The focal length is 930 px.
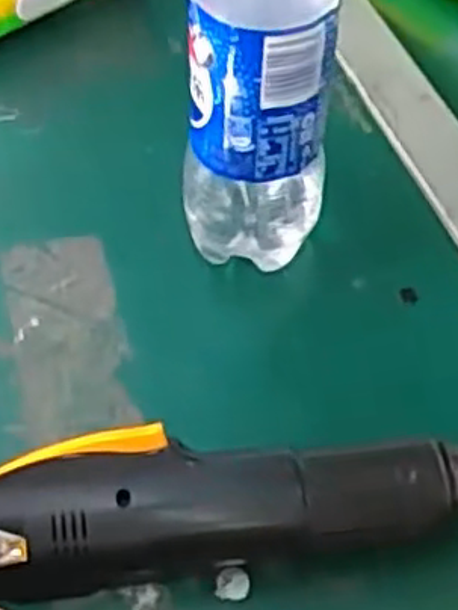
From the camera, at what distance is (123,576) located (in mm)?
345

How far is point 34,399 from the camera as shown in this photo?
0.403m

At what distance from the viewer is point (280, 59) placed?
0.348 metres

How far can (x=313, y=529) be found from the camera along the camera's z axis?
0.339 metres

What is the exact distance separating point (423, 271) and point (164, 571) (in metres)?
0.195

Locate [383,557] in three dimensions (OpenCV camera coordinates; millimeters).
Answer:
(57, 94, 356)

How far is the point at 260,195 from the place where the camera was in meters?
0.454

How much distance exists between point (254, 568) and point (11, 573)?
0.304 feet

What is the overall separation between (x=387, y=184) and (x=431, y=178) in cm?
3.1

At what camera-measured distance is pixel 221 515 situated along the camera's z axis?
13.34 inches

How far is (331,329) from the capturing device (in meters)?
0.441

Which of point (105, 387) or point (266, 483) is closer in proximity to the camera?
point (266, 483)

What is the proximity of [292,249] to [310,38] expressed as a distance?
0.126 meters

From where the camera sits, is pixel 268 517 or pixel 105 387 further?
pixel 105 387

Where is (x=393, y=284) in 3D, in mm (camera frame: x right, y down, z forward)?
(77, -10, 448)

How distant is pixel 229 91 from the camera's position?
361 millimetres

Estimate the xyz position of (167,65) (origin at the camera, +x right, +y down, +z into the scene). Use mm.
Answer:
(-37, -142, 547)

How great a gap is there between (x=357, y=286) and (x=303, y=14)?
15.0cm

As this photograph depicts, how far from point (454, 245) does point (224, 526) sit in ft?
0.644

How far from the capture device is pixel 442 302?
17.34 inches
